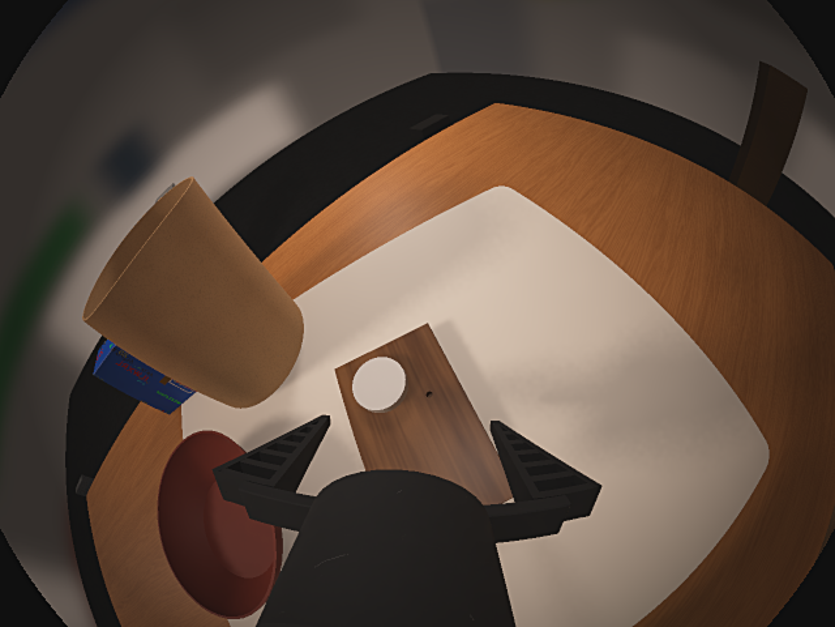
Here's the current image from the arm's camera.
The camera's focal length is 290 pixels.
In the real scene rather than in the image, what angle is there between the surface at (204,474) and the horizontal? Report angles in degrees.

44

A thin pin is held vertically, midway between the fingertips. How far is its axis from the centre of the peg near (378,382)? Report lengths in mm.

43

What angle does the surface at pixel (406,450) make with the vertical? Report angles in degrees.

90

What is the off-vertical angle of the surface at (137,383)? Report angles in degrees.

0

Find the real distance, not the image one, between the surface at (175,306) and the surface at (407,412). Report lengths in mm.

163

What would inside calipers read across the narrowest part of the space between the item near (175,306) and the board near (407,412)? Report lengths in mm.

52

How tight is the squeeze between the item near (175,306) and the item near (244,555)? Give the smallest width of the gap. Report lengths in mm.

32

